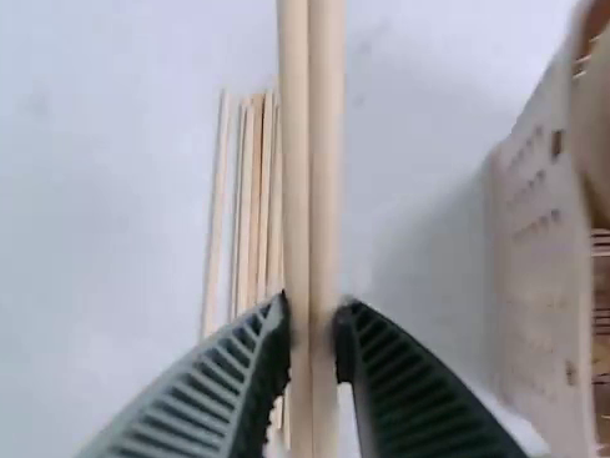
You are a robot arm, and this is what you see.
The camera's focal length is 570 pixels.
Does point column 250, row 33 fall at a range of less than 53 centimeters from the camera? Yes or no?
yes
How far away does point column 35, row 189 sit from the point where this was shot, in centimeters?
about 32.4 centimeters
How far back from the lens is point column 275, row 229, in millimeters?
about 306 millimeters
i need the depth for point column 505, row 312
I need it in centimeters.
about 26.9 centimeters
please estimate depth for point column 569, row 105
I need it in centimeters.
about 15.0 centimeters
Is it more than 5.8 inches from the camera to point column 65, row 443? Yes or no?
yes
